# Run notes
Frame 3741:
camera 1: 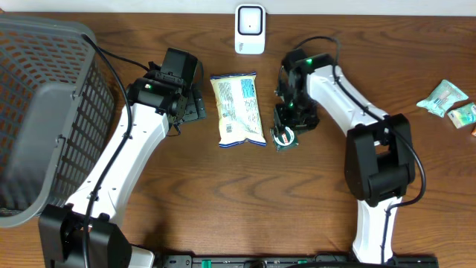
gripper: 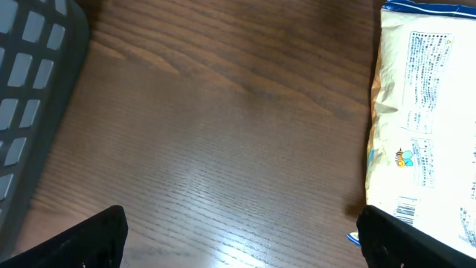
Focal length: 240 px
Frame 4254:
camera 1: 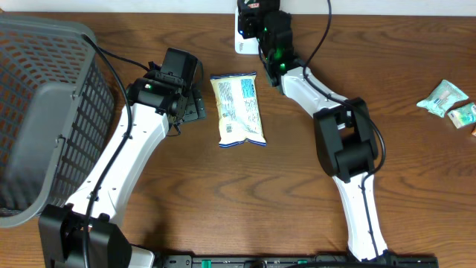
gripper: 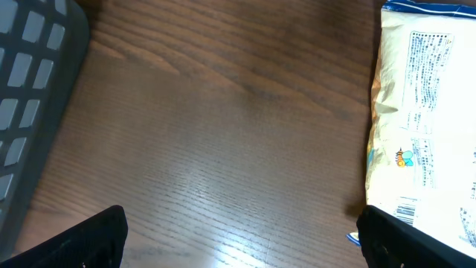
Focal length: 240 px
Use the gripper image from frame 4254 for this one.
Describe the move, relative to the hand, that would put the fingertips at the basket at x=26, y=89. 172 millimeters to the left / 20 millimeters up / 118 millimeters forward
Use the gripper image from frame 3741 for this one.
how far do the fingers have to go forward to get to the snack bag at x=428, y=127 113 millimeters
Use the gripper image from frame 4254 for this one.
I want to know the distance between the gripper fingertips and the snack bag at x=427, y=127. 223 millimeters
